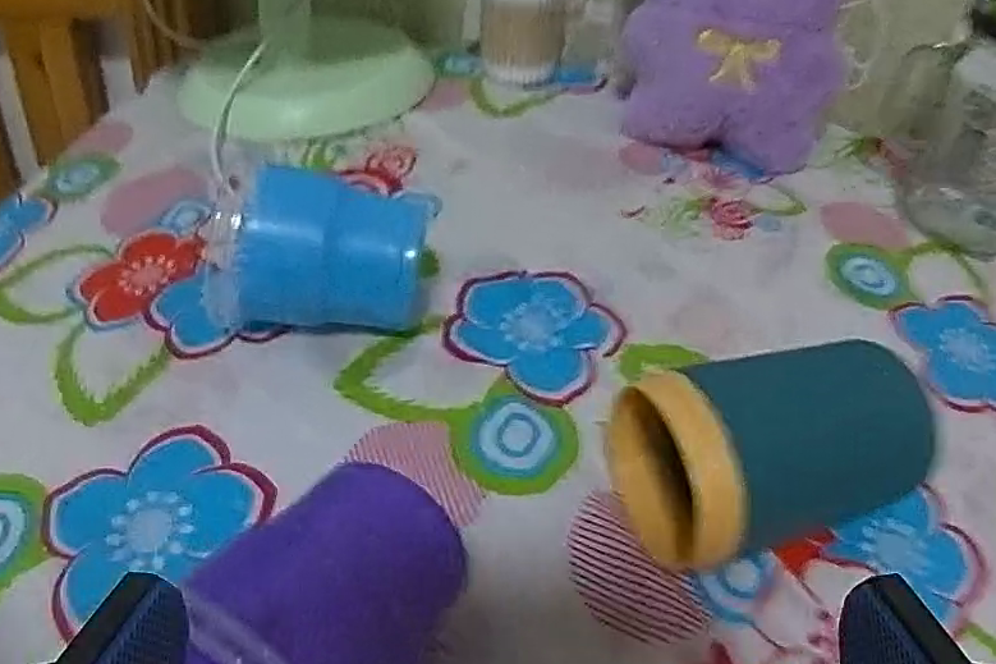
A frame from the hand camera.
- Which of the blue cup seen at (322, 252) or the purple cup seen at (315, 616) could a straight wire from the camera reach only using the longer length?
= the blue cup
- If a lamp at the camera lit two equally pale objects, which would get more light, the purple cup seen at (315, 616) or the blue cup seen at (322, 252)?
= the purple cup
